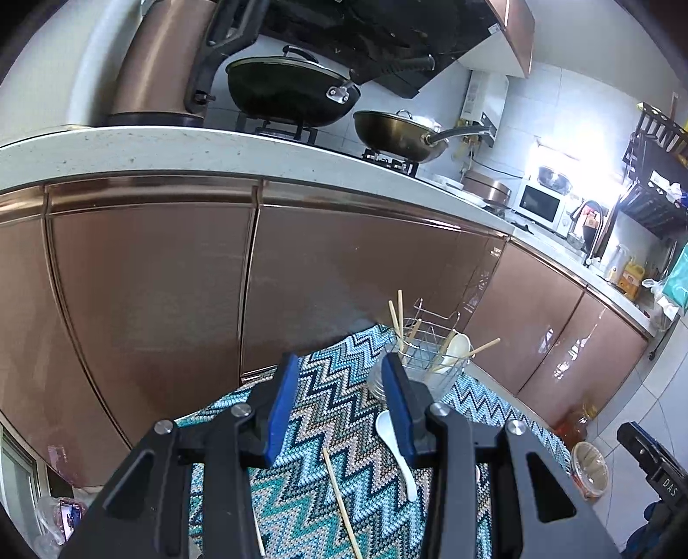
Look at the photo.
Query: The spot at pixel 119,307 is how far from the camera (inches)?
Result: 9.1 inches
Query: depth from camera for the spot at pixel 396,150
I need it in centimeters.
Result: 73.2 centimeters
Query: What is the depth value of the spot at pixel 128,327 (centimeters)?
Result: 24.7 centimeters
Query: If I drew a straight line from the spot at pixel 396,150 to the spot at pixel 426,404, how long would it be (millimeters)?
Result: 794 millimeters
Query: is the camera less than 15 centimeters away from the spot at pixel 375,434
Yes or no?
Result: no
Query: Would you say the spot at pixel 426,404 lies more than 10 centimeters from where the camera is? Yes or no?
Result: no
